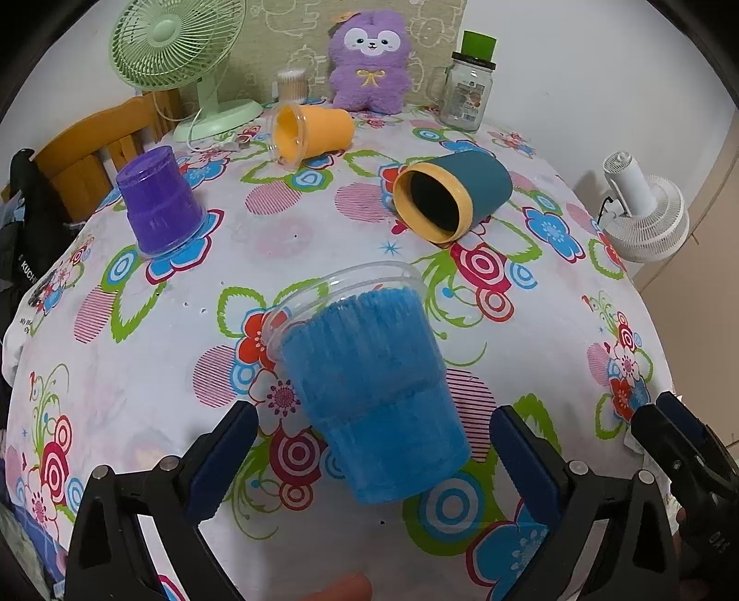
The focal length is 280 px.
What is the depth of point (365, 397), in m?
0.092
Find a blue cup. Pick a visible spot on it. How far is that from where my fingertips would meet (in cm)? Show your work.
Where the fingertips would meet: pixel (371, 396), depth ≈ 13.1 cm
Blue cup: pixel (374, 393), depth ≈ 9.1 cm
Ahead = object depth - fingertip depth = 9.1 - 13.1 = -4.0 cm
Right of the fingertips ≈ 0.1 cm
Down from the fingertips ≈ -1.1 cm
Total distance = √(ahead² + right² + down²) = √((-4.0)² + 0.1² + (-1.1)²) = 4.1 cm
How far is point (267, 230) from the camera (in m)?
0.212
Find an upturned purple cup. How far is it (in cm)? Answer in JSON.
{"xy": [160, 204], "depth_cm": 15.9}
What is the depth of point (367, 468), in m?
0.091
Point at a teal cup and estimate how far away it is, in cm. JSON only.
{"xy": [455, 199], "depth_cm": 17.4}
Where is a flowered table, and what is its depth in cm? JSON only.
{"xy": [324, 241], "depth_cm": 20.9}
